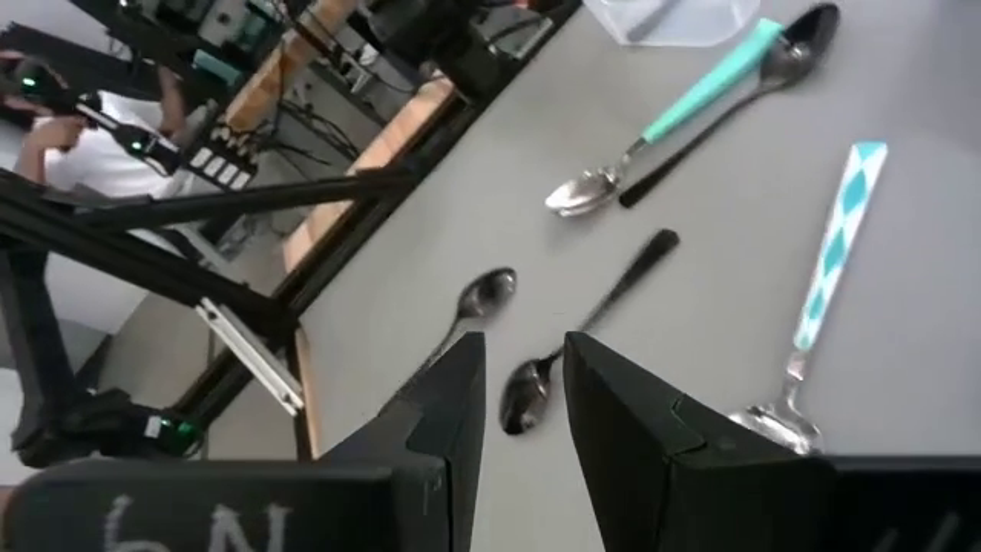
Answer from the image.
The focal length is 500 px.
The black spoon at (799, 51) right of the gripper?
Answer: Yes.
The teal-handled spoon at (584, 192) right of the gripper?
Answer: Yes.
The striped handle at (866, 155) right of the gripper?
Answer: Yes.
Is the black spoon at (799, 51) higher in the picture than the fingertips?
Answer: Yes.
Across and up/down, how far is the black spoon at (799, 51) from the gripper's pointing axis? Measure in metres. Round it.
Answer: 0.18 metres right / 0.08 metres up.
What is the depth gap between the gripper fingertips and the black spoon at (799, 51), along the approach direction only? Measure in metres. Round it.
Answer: 0.24 metres.
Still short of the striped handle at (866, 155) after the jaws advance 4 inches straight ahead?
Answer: Yes.
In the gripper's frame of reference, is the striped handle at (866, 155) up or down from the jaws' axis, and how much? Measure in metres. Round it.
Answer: 0.02 metres up.
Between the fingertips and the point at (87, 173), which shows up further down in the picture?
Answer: The fingertips.
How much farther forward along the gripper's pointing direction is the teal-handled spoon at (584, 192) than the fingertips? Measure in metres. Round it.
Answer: 0.27 metres.
